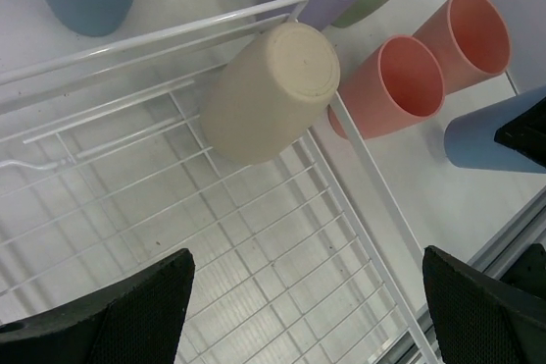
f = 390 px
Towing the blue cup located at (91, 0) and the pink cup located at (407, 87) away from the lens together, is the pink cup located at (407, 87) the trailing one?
No.

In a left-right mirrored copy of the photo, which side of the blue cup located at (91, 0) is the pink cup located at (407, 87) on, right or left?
Left.

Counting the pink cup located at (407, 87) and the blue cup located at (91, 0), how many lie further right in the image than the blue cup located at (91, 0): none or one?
One.

